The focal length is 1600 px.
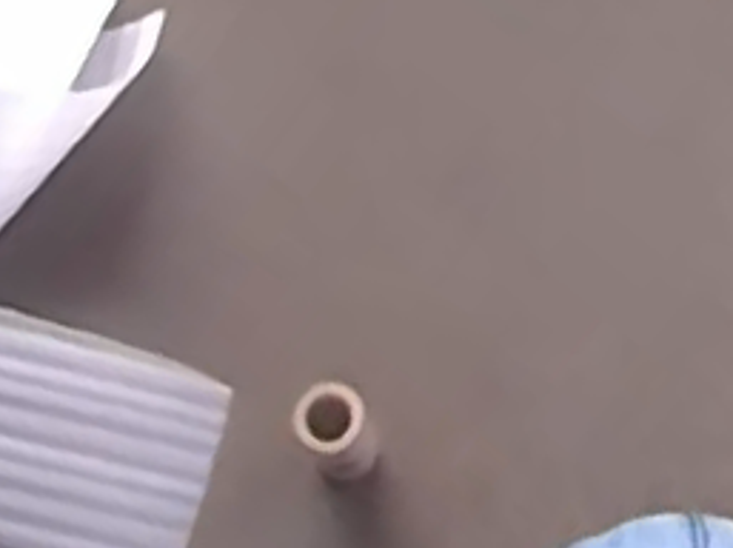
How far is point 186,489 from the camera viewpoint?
0.914 metres

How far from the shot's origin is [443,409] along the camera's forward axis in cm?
92.2

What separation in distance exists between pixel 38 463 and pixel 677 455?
14.14 inches

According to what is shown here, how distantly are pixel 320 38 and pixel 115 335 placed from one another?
22.3cm

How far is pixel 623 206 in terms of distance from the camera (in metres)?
0.950

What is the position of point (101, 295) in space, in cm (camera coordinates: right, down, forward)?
(-15.5, 1.2, 95.6)

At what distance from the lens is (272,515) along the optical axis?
90.0 centimetres

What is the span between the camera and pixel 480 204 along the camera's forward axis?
0.957 meters

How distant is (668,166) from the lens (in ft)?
3.141

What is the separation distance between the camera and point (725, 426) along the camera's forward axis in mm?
892

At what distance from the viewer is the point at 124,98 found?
95.1 cm

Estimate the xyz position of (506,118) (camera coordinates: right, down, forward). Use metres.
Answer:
(0.086, -0.096, 0.982)

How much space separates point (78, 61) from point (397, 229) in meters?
0.209

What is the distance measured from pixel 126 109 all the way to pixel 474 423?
0.274m

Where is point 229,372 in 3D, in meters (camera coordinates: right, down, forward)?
(-0.078, 0.056, 0.937)

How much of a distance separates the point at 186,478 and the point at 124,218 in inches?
6.23

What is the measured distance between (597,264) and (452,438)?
0.133 metres

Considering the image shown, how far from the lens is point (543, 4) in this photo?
1034mm
